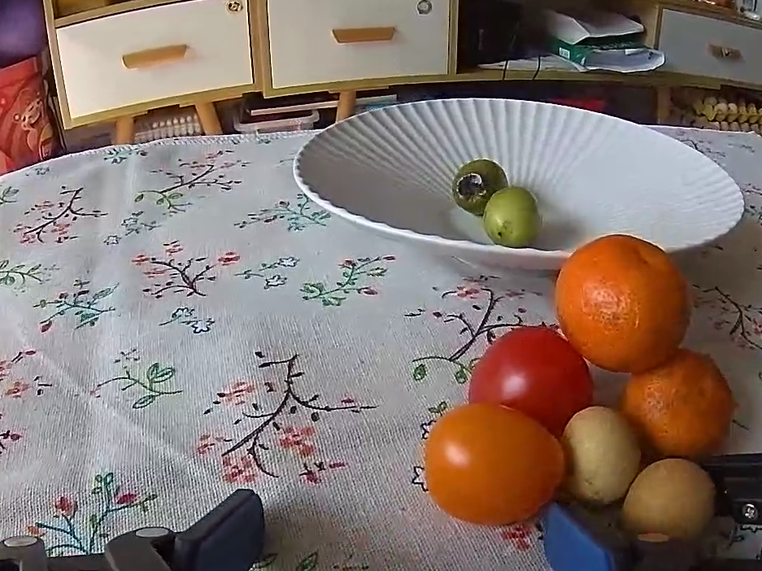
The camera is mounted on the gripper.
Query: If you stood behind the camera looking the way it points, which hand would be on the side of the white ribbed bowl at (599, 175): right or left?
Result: right
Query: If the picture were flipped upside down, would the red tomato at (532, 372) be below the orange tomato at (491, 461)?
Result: yes
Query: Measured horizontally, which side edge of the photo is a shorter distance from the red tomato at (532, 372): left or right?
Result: right
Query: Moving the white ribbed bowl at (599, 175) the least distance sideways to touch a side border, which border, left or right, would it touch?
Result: right
